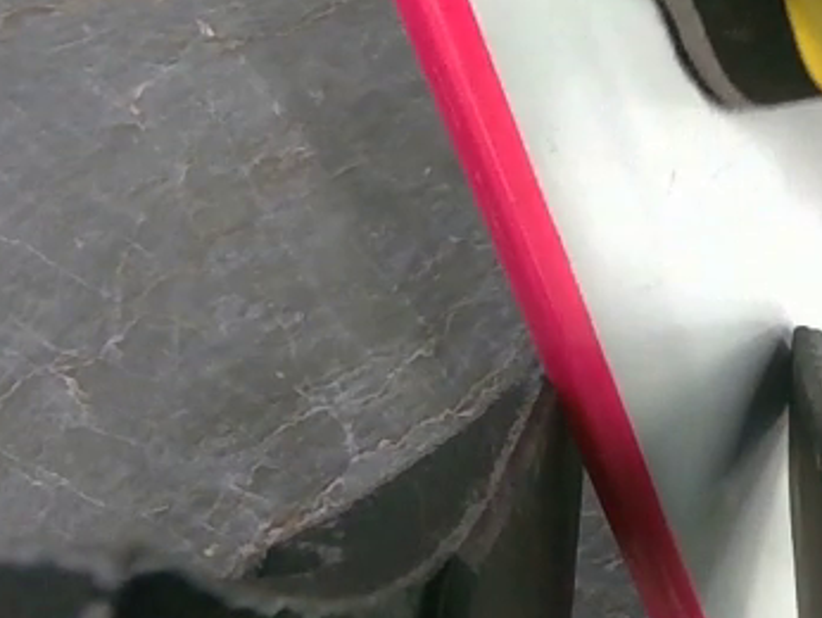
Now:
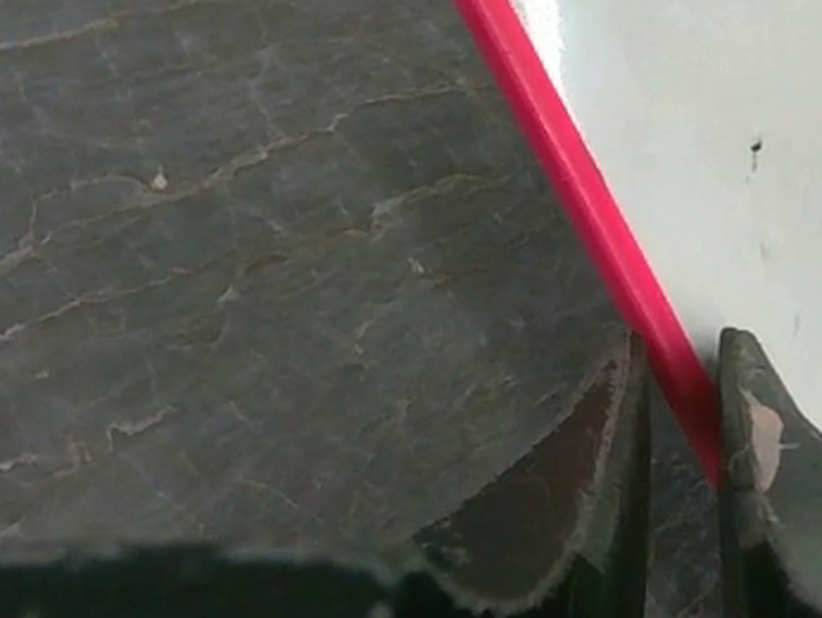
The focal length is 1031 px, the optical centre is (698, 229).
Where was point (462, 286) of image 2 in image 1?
[256, 53]
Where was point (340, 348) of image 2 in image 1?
[113, 107]
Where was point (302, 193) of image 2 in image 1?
out of view
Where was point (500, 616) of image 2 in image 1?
on the gripper
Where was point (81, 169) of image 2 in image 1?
out of view
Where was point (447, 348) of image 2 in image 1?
[236, 114]
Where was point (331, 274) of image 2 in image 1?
[105, 30]
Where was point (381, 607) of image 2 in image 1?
on the gripper
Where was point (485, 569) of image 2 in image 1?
on the gripper
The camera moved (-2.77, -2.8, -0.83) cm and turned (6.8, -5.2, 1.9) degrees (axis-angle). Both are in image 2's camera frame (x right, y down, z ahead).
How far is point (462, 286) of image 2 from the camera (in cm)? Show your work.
In image 1: (256, 53)
Lens distortion: small
Corrected for the turn = (256, 53) rotated by (-6.8, 5.2, -1.9) degrees = (364, 193)
Shift in x = 364 - 462 = -98 px
Pixels from centre = 364 - 698 = -334 px
Depth = (focal length * move right - pixels from centre * move ahead) / shift = (1031 * (-2.77) - (-334) * (-0.83)) / (-98) = (-2855.87 - 277.22) / (-98) = -3133.09 / (-98) = 32.0 cm
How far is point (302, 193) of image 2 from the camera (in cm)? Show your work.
In image 1: out of view, so can't triangulate
Depth ~ 31.4 cm
